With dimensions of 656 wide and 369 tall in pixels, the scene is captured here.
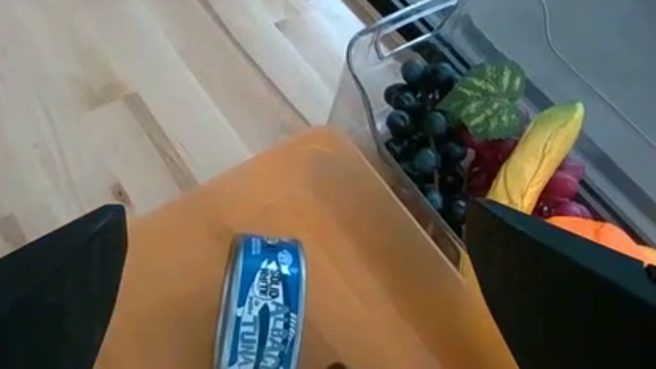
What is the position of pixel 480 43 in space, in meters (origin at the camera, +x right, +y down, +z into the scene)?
(0.108, -0.102, 0.382)

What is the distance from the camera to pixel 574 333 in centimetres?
8.7

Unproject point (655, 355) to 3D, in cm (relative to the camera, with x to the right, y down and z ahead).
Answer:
(4.1, 2.2, 7.3)

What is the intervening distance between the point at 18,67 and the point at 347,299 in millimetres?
276

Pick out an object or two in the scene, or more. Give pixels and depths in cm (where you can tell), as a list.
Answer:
- blue tin [261, 322]: 22.7 cm
- clear container [452, 132]

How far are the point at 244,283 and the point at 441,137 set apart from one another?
18.6cm

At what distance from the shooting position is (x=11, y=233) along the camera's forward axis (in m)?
0.288

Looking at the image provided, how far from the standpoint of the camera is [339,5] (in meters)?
0.455

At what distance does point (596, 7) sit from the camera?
2130mm

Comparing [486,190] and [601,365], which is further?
[486,190]

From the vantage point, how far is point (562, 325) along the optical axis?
0.090m

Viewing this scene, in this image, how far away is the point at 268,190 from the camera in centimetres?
33.3

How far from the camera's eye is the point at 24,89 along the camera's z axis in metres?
0.330

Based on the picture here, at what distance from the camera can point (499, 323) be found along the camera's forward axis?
0.361 ft

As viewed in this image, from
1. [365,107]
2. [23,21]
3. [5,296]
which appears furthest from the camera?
[23,21]

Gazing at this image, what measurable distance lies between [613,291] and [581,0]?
237.5cm

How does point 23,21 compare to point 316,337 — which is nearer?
point 316,337
